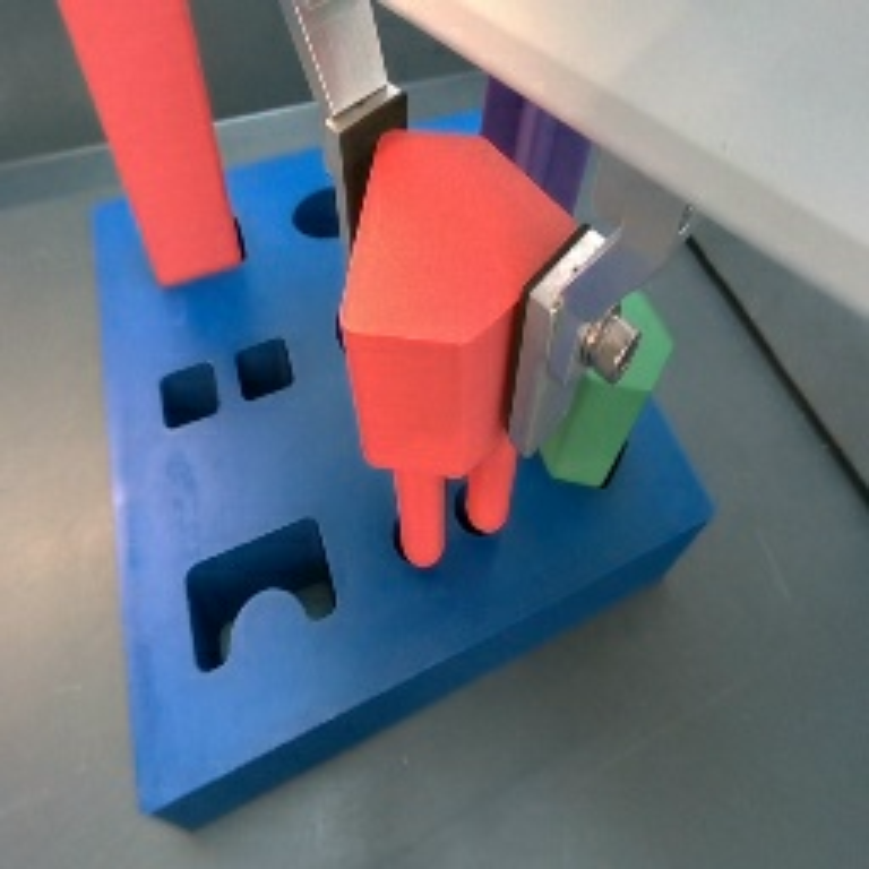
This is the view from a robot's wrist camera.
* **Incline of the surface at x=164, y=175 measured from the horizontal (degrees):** 90
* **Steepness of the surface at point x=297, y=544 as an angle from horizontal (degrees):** 89
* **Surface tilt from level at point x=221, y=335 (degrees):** 0
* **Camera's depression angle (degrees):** 56
